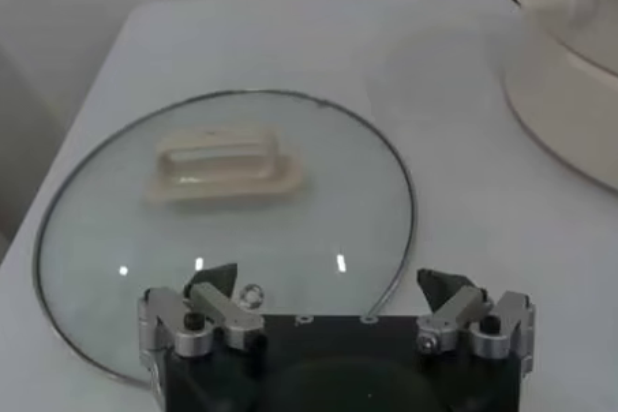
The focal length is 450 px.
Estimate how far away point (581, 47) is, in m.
0.302
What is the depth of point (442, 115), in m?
0.412
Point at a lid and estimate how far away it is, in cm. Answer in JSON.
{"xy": [255, 179], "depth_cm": 32.0}
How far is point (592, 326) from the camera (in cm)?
26.7
